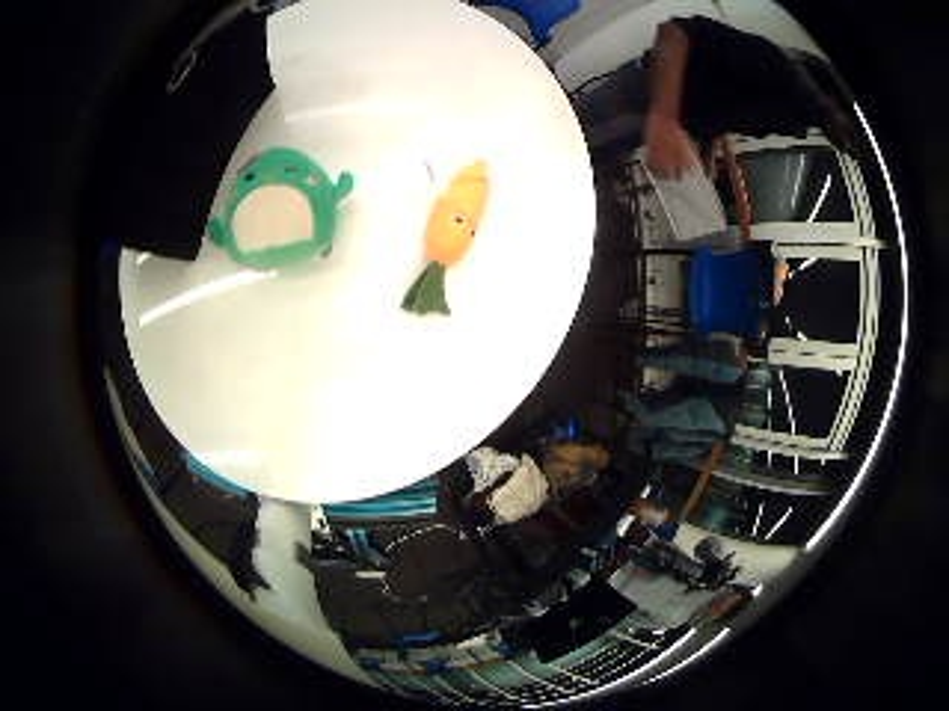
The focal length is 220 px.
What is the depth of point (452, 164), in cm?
29.7
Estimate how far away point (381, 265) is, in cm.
25.4
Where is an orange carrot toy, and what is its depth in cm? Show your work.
Pixel: (452, 220)
Opposite edges: (428, 230), (470, 243)
Size in the image = √((470 - 428)² + (243 - 230)²) = 44 px
Physical size ≈ 5.2 cm
Distance = focal length · physical size / size in the image = 220 · 5.2 / 44 = 26.0 cm
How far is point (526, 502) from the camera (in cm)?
90.6
